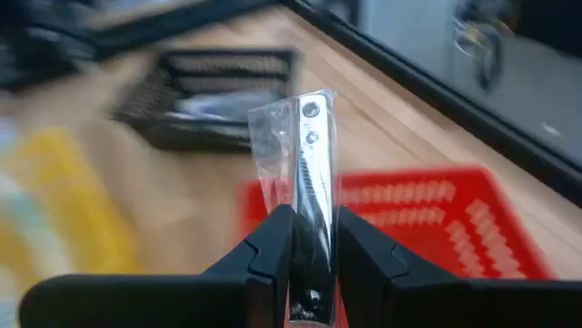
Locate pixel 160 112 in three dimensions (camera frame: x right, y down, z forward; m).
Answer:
(-0.131, -0.054, 0.301)

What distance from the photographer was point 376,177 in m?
0.18

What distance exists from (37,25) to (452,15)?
2.31 metres

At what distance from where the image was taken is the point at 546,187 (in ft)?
0.77

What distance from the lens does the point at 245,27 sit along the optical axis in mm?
449

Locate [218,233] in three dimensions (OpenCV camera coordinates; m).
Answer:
(-0.054, 0.053, 0.230)

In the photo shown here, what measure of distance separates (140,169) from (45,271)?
0.351 ft

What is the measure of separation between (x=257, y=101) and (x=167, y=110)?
0.10 meters

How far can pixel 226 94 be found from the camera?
0.33 metres

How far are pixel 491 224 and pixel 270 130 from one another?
150 millimetres

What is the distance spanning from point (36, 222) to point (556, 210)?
40.0 centimetres

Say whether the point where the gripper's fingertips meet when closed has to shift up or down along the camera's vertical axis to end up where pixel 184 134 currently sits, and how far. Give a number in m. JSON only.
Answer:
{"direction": "up", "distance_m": 0.046}

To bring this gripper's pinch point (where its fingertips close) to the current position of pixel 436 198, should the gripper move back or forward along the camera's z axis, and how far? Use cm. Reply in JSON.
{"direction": "forward", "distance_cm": 8.5}

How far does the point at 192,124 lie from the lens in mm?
245

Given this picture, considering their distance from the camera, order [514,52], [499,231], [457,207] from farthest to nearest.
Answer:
1. [514,52]
2. [457,207]
3. [499,231]

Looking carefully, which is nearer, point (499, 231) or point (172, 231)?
point (499, 231)

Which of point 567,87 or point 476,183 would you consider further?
point 567,87

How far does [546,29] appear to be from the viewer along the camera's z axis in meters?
1.71

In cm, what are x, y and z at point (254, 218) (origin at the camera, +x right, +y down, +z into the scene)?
(-2.1, 3.1, 17.7)

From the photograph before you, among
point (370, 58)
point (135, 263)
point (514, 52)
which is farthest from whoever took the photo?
point (514, 52)

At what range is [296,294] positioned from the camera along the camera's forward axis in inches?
3.30

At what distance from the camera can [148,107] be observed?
286 mm

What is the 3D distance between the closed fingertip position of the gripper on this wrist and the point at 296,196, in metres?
0.01

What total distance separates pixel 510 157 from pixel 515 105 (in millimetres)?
1595

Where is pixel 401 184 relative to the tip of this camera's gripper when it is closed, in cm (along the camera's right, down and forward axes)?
(6.1, -0.7, 7.8)

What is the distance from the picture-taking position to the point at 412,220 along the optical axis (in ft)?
0.68
